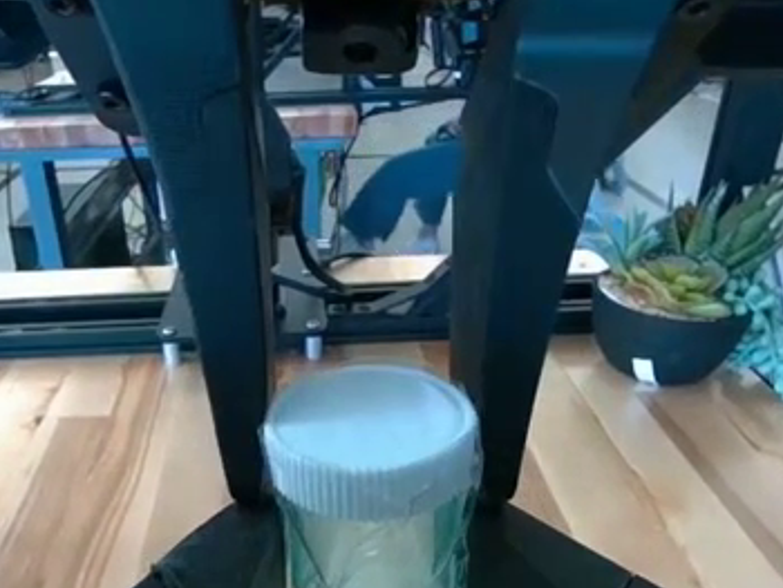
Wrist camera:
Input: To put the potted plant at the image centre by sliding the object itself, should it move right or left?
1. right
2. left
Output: 2
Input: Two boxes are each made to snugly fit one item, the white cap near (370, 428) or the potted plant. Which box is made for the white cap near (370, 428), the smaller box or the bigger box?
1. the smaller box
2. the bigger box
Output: 1
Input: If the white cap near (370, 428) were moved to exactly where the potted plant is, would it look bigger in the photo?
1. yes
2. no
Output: 2
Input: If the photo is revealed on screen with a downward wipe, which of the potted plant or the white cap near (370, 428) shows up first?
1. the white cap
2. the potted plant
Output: 2
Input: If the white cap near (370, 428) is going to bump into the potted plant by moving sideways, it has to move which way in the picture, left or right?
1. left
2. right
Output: 2
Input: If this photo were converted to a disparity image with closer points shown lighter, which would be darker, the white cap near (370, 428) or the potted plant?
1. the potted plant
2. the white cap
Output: 1
